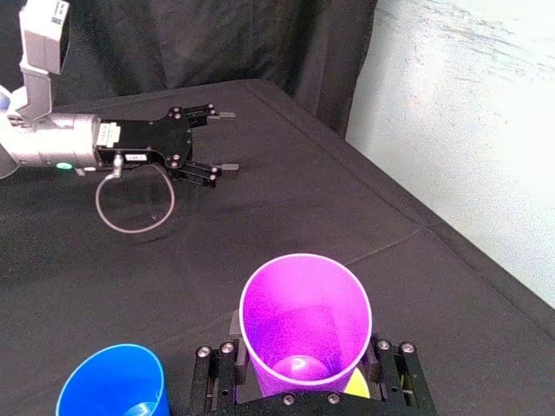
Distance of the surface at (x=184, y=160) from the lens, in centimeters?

36.3 centimeters

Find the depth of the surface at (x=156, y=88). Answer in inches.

29.8 inches

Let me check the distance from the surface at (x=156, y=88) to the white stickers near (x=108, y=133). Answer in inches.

17.7 inches

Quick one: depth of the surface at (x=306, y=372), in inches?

7.9 inches

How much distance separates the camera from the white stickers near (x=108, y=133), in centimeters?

36.2 centimeters

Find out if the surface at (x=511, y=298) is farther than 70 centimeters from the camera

No

